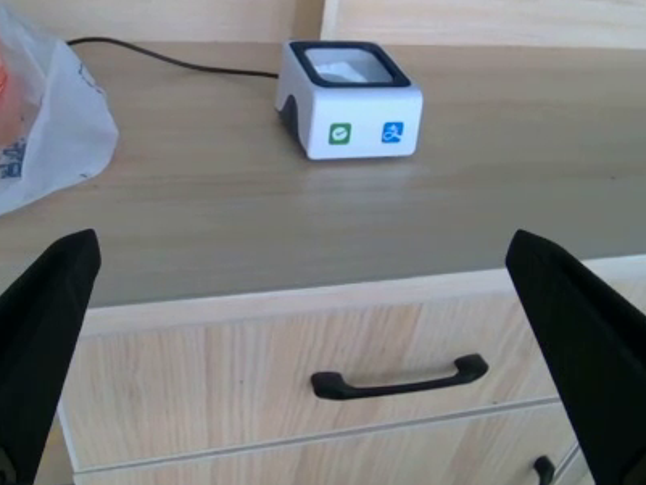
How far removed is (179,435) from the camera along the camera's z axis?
0.346 m

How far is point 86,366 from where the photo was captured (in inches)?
11.26

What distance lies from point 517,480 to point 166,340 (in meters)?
0.409

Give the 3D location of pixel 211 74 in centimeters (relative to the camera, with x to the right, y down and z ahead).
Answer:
(-12.3, -18.2, 58.2)

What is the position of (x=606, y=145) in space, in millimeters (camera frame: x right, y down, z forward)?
(266, -90, 538)

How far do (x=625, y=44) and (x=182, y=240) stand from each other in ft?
2.707

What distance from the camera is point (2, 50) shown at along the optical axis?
14.69 inches

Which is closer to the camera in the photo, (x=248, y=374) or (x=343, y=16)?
(x=248, y=374)

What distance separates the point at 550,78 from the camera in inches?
27.71

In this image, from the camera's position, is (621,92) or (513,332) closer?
(513,332)

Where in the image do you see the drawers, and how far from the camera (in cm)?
[237, 371], 32.3 cm

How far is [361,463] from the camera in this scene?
0.429 metres

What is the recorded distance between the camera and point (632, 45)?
0.874 m

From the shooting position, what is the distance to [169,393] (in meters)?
0.318

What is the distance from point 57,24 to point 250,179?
1.311ft

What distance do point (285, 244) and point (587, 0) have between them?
0.702m

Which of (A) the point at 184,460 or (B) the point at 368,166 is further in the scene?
(B) the point at 368,166

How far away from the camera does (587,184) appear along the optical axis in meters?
0.459
